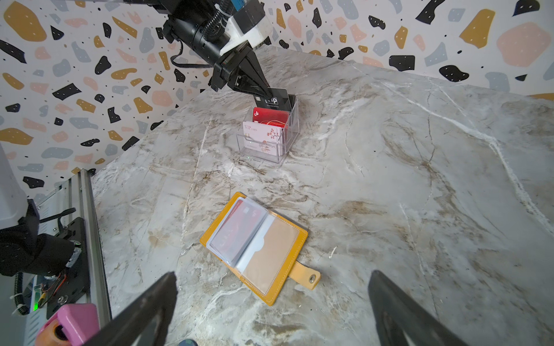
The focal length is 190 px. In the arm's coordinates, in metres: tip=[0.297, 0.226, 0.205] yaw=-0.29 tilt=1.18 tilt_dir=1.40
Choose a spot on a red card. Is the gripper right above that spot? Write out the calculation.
Red card: at (270, 117)
Spot straight below the gripper: (315, 318)
Error right in the image ≈ -0.037 m
Error up in the image ≈ 0.305 m
Image right, in the arm's axes = (cos(yaw), sin(yaw)) = (cos(-0.29), sin(-0.29)) = (0.958, -0.286)
Image up, in the arm's axes = (-sin(yaw), cos(yaw)) = (0.286, 0.958)
Move = error right × image right + error up × image up = -0.037 × (0.958, -0.286) + 0.305 × (0.286, 0.958) = (0.052, 0.303) m
New position = tip + move = (0.297, 0.226) + (0.052, 0.303) = (0.349, 0.529) m
Length of the move = √(0.052² + 0.303²) = 0.307 m
Lined up (within 0.02 m)? 0.307 ≥ 0.02, so no
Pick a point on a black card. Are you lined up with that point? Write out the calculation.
Black card: at (280, 102)
Spot straight below the gripper: (315, 318)
Error right in the image ≈ -0.012 m
Error up in the image ≈ 0.321 m
Image right, in the arm's axes = (cos(yaw), sin(yaw)) = (cos(-0.29), sin(-0.29)) = (0.958, -0.286)
Image up, in the arm's axes = (-sin(yaw), cos(yaw)) = (0.286, 0.958)
Move = error right × image right + error up × image up = -0.012 × (0.958, -0.286) + 0.321 × (0.286, 0.958) = (0.080, 0.311) m
New position = tip + move = (0.297, 0.226) + (0.080, 0.311) = (0.377, 0.537) m
Length of the move = √(0.080² + 0.311²) = 0.321 m
Lined up (within 0.02 m)? 0.321 ≥ 0.02, so no
